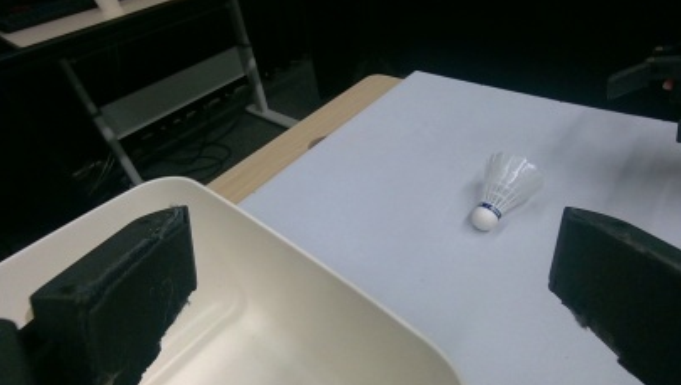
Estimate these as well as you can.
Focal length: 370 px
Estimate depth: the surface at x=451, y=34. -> Somewhere near 99.3 centimeters.
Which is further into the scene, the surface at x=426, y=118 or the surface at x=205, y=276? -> The farther one is the surface at x=426, y=118.
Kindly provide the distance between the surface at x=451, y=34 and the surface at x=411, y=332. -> ~100.6 centimeters
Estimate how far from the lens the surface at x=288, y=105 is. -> Depth: 210.8 centimeters.
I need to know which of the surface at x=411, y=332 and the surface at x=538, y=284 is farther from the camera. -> It would be the surface at x=538, y=284.
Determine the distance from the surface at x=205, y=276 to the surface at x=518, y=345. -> I get 27.2 centimeters.
